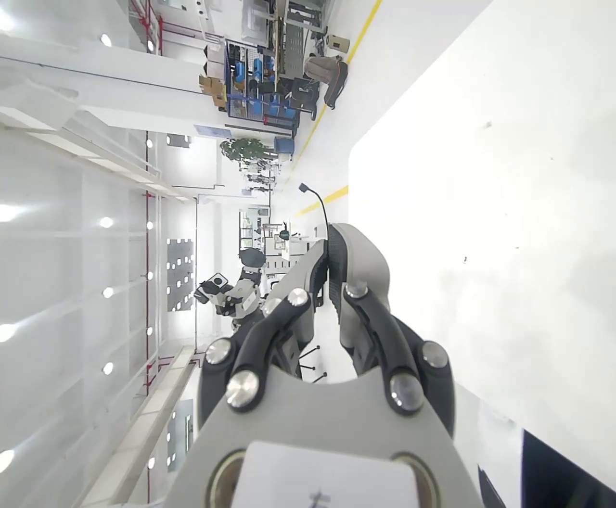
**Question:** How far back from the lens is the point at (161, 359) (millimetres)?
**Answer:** 6669 millimetres

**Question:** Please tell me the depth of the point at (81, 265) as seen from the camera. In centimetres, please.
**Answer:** 446.6 centimetres

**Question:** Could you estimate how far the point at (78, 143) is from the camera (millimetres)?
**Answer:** 3911 millimetres

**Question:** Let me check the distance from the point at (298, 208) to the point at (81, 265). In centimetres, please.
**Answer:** 465.7 centimetres

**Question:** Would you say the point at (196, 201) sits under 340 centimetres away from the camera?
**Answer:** no

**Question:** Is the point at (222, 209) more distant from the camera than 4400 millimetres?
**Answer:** yes

